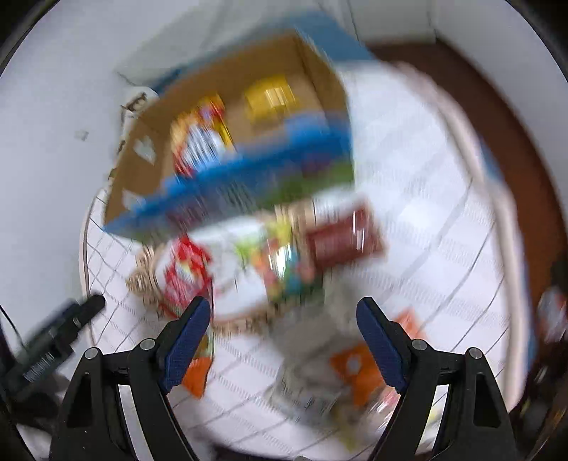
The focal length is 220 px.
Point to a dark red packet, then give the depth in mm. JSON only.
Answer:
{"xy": [341, 241], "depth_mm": 244}

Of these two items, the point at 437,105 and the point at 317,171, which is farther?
the point at 437,105

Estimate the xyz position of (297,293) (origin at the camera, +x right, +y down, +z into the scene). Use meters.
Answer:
(0.014, 0.068, 0.253)

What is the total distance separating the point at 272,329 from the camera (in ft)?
0.839

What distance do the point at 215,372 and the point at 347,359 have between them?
0.193 m

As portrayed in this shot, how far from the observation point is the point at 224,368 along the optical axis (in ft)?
0.869

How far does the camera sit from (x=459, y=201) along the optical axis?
0.688 ft

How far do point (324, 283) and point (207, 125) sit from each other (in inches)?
12.33

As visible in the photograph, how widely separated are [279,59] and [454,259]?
40.3 centimetres

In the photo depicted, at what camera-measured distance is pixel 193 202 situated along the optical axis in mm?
220

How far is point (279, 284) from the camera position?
0.261 m

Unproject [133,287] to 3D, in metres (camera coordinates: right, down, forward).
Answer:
(-0.305, 0.102, 0.350)

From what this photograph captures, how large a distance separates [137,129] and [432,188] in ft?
1.659

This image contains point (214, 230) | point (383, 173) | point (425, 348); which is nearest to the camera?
point (425, 348)

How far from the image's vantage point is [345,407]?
20.4 centimetres

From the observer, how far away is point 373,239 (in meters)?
0.230

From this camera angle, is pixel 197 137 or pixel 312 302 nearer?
pixel 312 302

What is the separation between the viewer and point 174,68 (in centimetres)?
106.9
